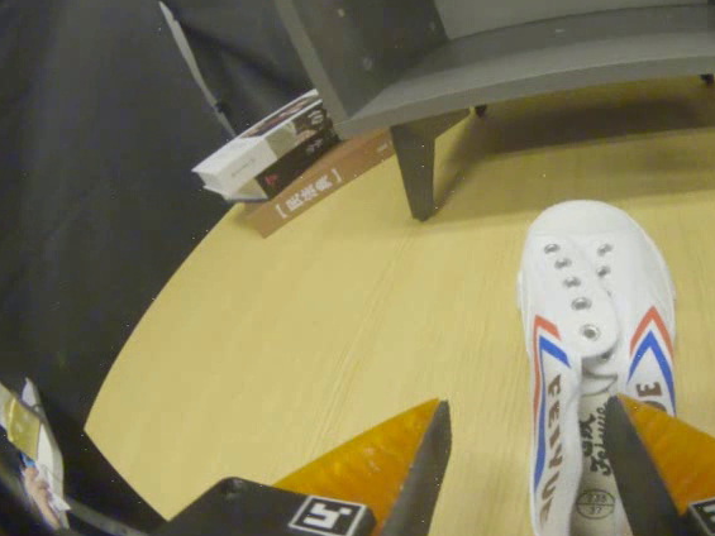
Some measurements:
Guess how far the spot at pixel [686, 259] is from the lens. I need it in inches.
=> Seen from the camera, the spot at pixel [686, 259] lies at a depth of 8.1 in.
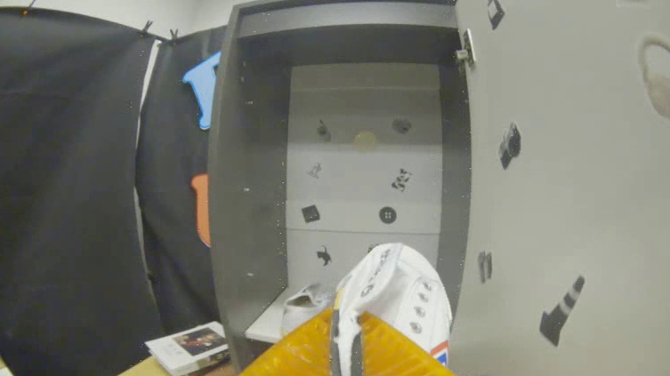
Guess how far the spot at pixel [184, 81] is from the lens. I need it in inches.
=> Seen from the camera, the spot at pixel [184, 81] lies at a depth of 38.6 in.
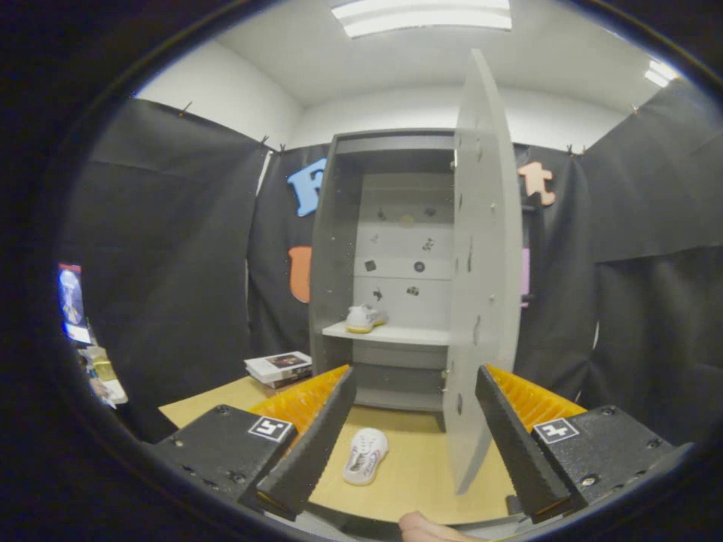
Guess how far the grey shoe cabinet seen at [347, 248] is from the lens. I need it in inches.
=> Seen from the camera, the grey shoe cabinet seen at [347, 248] lies at a depth of 32.1 in.
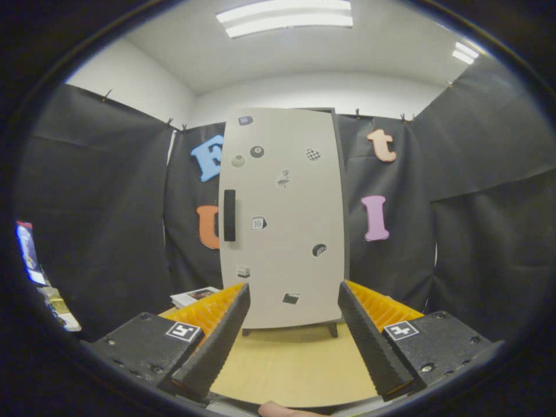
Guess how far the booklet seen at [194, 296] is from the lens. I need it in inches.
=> Seen from the camera, the booklet seen at [194, 296] lies at a depth of 28.7 in.
